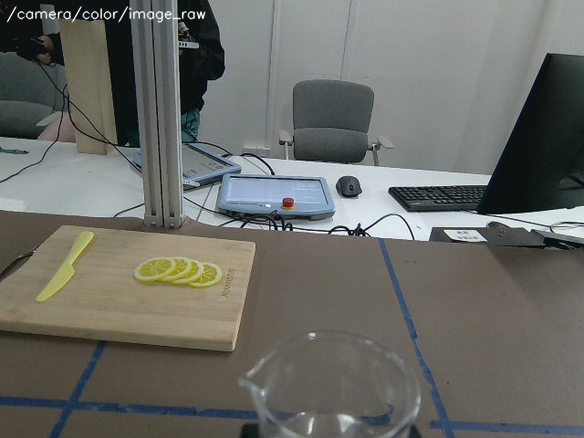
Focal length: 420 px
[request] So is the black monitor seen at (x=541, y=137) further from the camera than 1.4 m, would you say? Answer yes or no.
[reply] No
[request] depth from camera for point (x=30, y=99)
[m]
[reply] About 2.24 m
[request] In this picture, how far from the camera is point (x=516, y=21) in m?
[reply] About 2.39 m
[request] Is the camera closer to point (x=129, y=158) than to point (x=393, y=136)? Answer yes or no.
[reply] Yes
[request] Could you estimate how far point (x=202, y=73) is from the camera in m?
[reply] About 1.63 m
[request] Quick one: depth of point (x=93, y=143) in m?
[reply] About 1.34 m
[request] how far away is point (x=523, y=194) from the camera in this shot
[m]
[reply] About 0.86 m
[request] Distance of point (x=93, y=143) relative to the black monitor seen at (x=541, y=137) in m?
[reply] About 1.23 m
